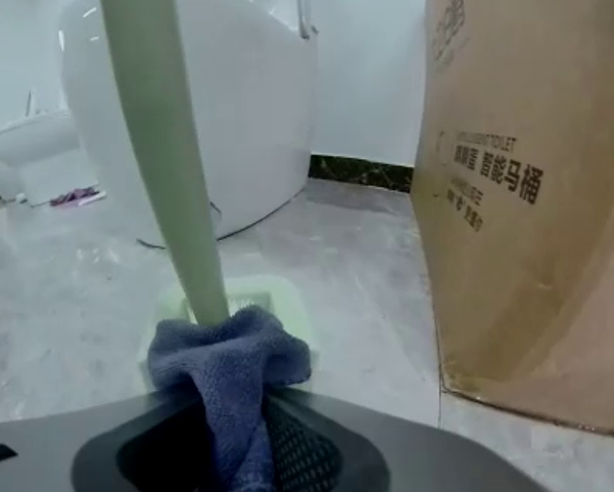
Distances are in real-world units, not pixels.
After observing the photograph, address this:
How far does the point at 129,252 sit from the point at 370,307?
0.418 meters

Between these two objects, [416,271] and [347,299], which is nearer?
[347,299]

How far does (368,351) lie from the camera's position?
0.239m

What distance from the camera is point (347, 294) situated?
320 mm

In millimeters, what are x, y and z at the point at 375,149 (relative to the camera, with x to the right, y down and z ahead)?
(258, -350, 862)

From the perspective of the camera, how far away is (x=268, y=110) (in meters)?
0.421

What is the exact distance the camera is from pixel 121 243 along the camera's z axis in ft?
1.243

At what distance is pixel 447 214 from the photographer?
0.358 meters

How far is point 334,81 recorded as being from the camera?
0.786 metres

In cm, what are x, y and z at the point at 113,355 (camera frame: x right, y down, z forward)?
(-19.6, 11.5, 17.2)

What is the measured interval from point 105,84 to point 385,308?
47.5 centimetres

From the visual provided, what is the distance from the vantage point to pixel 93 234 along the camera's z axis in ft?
1.338

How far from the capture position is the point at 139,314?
9.00 inches

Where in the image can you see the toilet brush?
[156,104]

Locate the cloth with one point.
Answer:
(226, 369)

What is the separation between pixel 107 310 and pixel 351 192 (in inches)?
30.04

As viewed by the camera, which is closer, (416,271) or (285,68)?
(416,271)

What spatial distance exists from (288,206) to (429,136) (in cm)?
41.2

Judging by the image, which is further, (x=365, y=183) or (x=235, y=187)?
(x=365, y=183)
